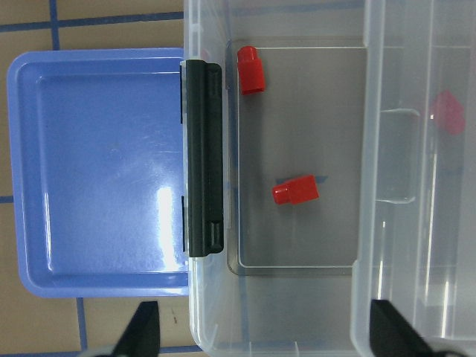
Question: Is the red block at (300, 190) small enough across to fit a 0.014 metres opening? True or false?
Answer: False

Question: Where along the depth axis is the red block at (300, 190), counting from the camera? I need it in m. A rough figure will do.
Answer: 0.45 metres

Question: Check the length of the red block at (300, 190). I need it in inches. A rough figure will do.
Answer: 2 inches

